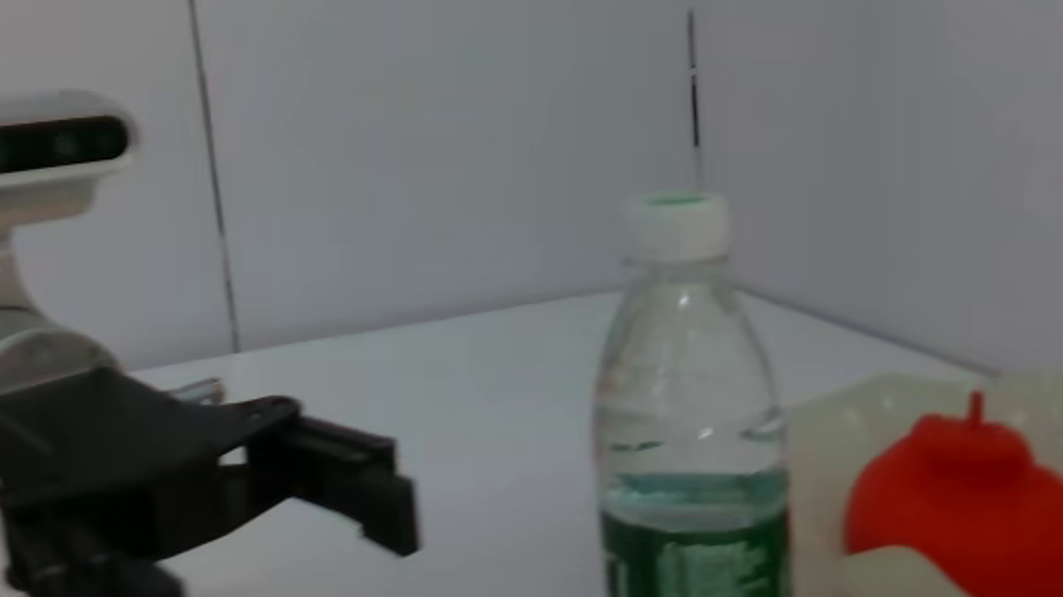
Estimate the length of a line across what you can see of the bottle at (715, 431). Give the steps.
Real size ≈ 5.9 cm
Endpoints: (593, 436), (785, 429)
Size in the image = √((785 − 593)² + (436 − 429)²) = 192 px
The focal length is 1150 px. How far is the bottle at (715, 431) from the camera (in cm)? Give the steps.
Distance from the camera = focal length × real size ÷ size in the image = 1150 × 5.9 ÷ 192 = 35.3 cm
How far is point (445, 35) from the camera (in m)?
0.905
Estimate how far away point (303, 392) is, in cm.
76.5
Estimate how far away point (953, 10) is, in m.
0.689
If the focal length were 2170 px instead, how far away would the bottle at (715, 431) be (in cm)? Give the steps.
Distance from the camera = focal length × real size ÷ size in the image = 2170 × 5.9 ÷ 192 = 66.7 cm
